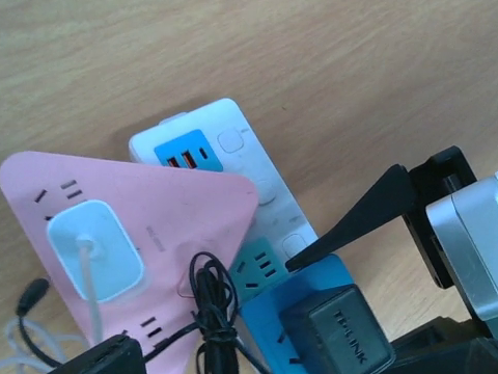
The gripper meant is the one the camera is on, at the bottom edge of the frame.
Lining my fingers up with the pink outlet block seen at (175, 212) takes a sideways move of 7.2 centimetres left.
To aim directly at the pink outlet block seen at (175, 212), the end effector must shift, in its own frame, down.
